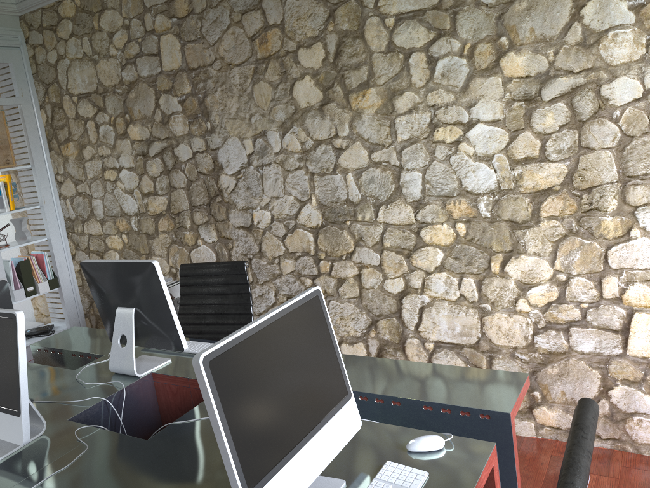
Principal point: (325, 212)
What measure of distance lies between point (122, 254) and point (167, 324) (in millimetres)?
2010

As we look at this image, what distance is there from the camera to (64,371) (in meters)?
2.53

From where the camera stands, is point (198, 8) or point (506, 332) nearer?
point (506, 332)

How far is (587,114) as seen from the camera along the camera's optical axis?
7.78 feet

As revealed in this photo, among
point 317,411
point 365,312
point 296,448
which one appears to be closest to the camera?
point 296,448

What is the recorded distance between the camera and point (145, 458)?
1710mm

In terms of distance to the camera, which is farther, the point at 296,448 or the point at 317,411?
the point at 317,411

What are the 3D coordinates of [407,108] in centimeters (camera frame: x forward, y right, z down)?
(278, 41, -51)

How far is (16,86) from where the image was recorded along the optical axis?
4158 mm

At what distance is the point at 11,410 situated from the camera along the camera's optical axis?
177 cm

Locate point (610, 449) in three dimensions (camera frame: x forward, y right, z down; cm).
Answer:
(260, 132, 109)

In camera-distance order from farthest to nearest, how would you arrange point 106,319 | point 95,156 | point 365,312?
1. point 95,156
2. point 365,312
3. point 106,319

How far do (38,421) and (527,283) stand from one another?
211 centimetres

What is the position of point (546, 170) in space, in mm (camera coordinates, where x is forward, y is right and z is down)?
(2497, 986, -186)

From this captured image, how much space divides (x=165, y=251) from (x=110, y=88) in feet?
3.88

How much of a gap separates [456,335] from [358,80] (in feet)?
4.60

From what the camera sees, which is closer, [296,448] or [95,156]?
[296,448]

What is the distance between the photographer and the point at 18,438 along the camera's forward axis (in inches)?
69.0

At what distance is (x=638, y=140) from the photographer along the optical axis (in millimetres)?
2297

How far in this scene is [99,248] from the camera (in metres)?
4.27

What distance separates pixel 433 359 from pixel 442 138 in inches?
45.9

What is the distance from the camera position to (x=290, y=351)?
1394 mm

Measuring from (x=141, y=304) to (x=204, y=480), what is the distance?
0.96 meters
